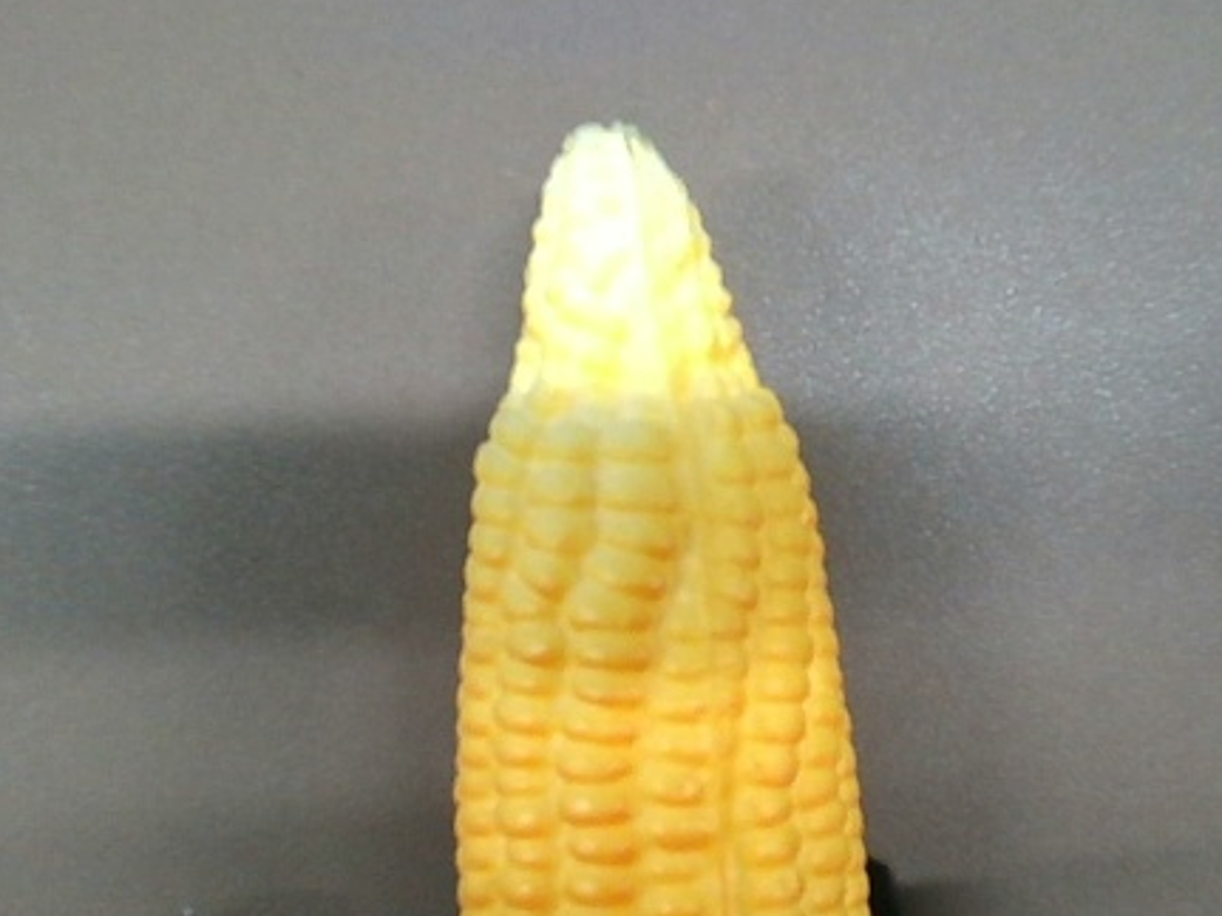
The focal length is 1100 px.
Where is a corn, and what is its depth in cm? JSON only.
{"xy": [659, 826], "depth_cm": 11.0}
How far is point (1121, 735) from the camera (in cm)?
15.4
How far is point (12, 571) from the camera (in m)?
0.147
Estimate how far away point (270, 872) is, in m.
0.151
